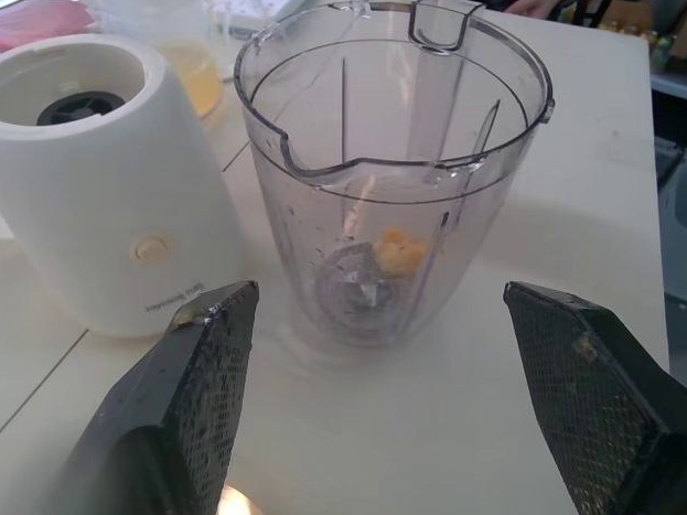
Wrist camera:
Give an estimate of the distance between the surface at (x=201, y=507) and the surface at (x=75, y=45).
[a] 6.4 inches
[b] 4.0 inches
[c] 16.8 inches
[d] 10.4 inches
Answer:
[d] 10.4 inches
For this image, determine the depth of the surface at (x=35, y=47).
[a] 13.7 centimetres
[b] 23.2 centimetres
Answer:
[b] 23.2 centimetres
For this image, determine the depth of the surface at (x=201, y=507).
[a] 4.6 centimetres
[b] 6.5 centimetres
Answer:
[b] 6.5 centimetres
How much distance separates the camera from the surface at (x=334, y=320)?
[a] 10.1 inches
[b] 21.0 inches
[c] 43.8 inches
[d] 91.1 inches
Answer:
[a] 10.1 inches
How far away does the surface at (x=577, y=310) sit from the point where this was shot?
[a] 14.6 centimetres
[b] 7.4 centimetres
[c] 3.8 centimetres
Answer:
[b] 7.4 centimetres
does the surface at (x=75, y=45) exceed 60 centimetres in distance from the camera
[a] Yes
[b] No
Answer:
[b] No
